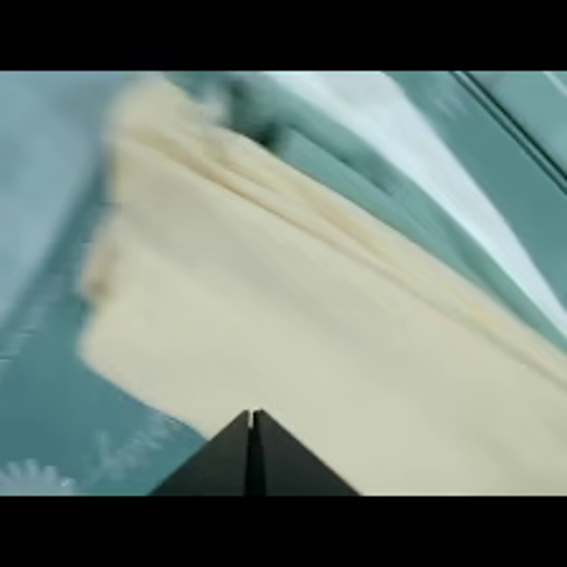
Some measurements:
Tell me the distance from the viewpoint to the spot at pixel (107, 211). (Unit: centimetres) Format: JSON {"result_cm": 43.2}
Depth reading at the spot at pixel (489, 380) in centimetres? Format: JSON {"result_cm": 41.3}
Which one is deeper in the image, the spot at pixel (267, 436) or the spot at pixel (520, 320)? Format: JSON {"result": "spot at pixel (520, 320)"}
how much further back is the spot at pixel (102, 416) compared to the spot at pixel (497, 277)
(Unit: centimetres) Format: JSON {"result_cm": 10.8}
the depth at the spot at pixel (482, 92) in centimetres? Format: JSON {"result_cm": 36.0}
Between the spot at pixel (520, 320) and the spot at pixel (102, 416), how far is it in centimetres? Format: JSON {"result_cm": 33.5}
